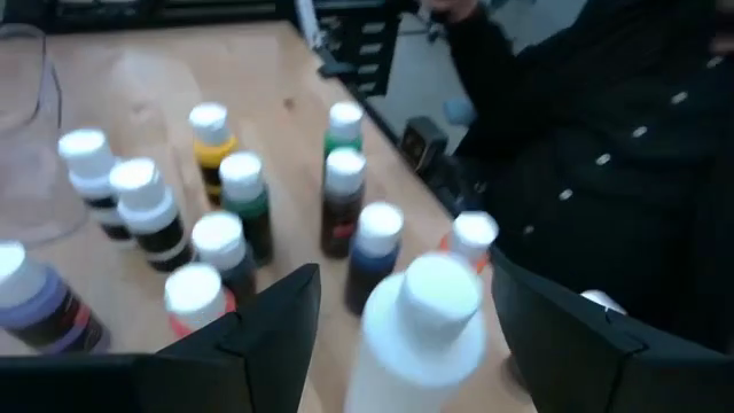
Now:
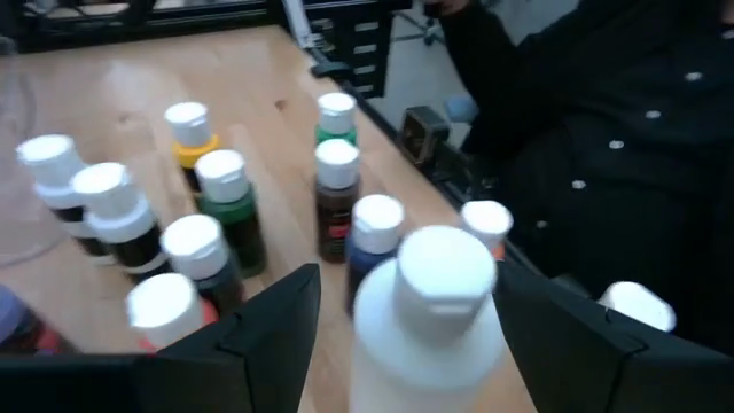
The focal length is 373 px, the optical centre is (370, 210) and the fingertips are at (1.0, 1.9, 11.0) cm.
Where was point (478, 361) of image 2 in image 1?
[462, 365]
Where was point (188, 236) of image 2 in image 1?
[216, 233]
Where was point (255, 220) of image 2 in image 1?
[266, 216]
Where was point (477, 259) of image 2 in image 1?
[465, 285]
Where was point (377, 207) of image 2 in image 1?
[380, 216]
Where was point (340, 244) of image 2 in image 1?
[342, 244]
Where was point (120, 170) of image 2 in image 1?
[152, 167]
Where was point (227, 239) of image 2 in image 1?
[244, 234]
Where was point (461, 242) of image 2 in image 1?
[452, 270]
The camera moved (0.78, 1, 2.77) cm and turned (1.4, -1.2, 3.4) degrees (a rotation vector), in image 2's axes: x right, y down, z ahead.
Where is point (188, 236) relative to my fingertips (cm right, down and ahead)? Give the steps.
In image 1: (216, 233)
Lens distortion: small
With the camera's turn undone = (216, 233) rotated by (-1.4, 1.2, -3.4) degrees = (227, 251)
Shift in x = 227 - 188 = 39 px
Pixels from centre = 227 - 370 = -143 px
Depth = (focal length * move right - pixels from centre * move ahead) / shift = (373 * 0.78 - (-143) * 2.77) / 39 = (290.94 - (-396.11)) / 39 = 687.05 / 39 = 17.6 cm
Right of the camera = (x - centre x) * depth / focal length = (188 - 370) * 17.6 / 373 = -8.6 cm
Down from the camera = (y - centre y) * depth / focal length = (236 - 210) * 17.6 / 373 = 1.2 cm
Offset = (right, down, depth) - fingertips = (-8.6, 1.2, 17.6) - (1.0, 1.9, 11.0) = (-9.6, -0.7, 6.6) cm
Is that point where the fingertips would close? no
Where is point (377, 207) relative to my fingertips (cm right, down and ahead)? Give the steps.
In image 1: (380, 216)
Lens distortion: small
With the camera's turn undone = (380, 216) rotated by (-1.4, 1.2, -3.4) degrees = (388, 224)
Shift in y = 224 - 207 = 17 px
Pixels from centre = 224 - 210 = 14 px
Depth = (focal length * move down - pixels from centre * move ahead) / shift = (373 * 1 - 14 * 2.77) / 17 = (373 - 38.78) / 17 = 334.22 / 17 = 19.7 cm
Right of the camera = (x - centre x) * depth / focal length = (377 - 370) * 19.7 / 373 = 0.4 cm
Down from the camera = (y - centre y) * depth / focal length = (207 - 210) * 19.7 / 373 = -0.2 cm
Offset = (right, down, depth) - fingertips = (0.4, -0.2, 19.7) - (1.0, 1.9, 11.0) = (-0.6, -2.1, 8.7) cm
Is that point where the fingertips would close? no
